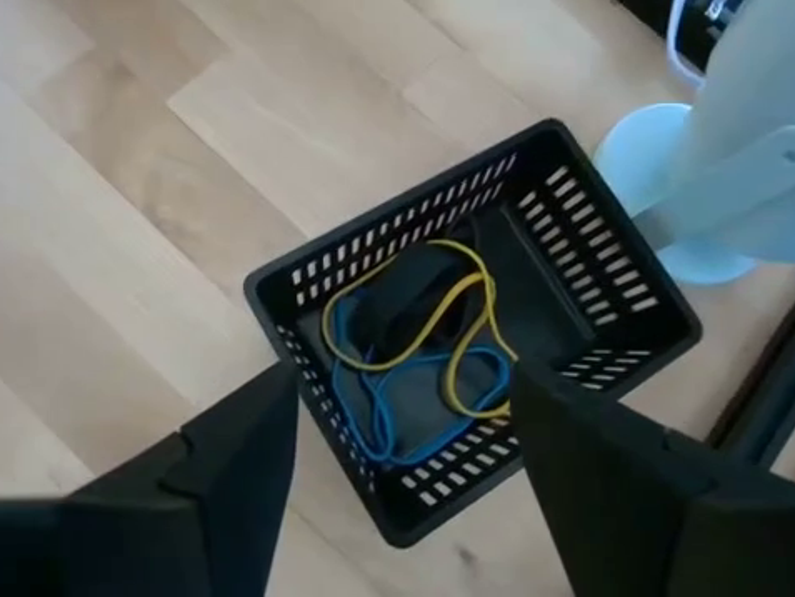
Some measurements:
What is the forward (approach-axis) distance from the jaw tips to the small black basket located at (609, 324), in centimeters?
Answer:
about 14.1 centimeters
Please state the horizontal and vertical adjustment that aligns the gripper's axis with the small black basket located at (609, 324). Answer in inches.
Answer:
right: 4.2 inches / down: 1.9 inches
